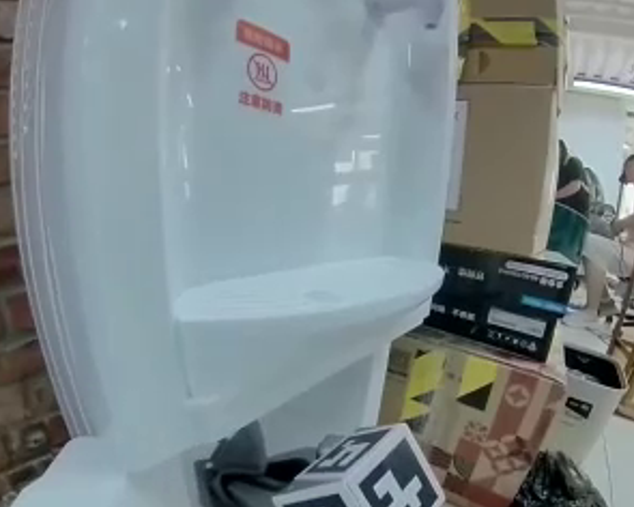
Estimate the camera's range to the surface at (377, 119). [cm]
approximately 25 centimeters
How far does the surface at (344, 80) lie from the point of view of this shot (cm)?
approximately 21 centimeters
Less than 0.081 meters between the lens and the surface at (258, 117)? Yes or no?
no
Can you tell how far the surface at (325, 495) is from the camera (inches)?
approximately 5 inches
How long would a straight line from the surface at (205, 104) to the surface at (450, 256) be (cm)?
approximately 41 centimeters
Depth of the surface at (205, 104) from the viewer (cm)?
approximately 13 centimeters
